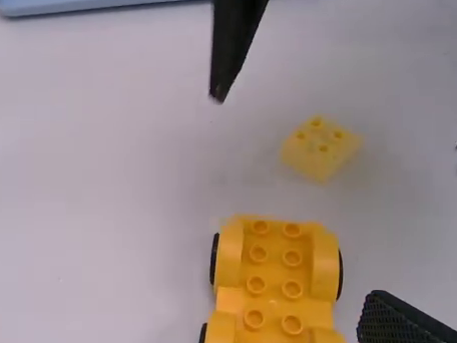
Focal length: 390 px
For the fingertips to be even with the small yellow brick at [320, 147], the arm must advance 0.152 metres.
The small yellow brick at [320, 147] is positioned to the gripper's right.
